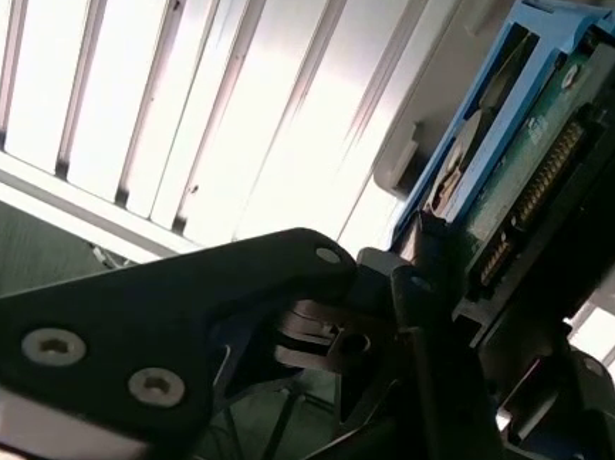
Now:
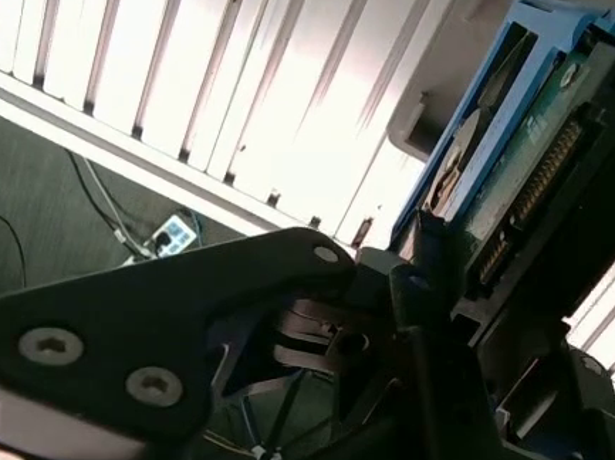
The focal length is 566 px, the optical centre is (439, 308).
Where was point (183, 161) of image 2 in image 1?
[121, 205]
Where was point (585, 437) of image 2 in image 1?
on the gripper
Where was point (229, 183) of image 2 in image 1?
[179, 232]
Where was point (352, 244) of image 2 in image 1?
hidden
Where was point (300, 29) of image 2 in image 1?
[260, 40]
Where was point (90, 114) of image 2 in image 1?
[1, 148]
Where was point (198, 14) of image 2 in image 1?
[129, 24]
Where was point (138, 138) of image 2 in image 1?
[63, 177]
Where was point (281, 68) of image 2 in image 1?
[238, 91]
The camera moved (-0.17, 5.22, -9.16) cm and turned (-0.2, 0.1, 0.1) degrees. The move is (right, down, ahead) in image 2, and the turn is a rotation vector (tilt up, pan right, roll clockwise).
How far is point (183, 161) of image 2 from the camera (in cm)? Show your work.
Same point in image 1: (121, 205)
Lens distortion: small
Without the rotation = (121, 205) rotated by (0.2, -0.1, -0.1) degrees = (119, 203)
Disparity in x = 119 - 183 = -64 px
Pixels from centre = 119 - 439 = -320 px
Depth = (focal length * move right - pixels from centre * move ahead) / disparity = (566 * (-0.17) - (-320) * (-9.16)) / (-64) = (-96.22 - 2931.2) / (-64) = -3027.42 / (-64) = 47.3 cm
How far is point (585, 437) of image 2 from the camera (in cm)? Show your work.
Same point in image 1: it moves with the camera, so can't triangulate
Depth: about 10.0 cm
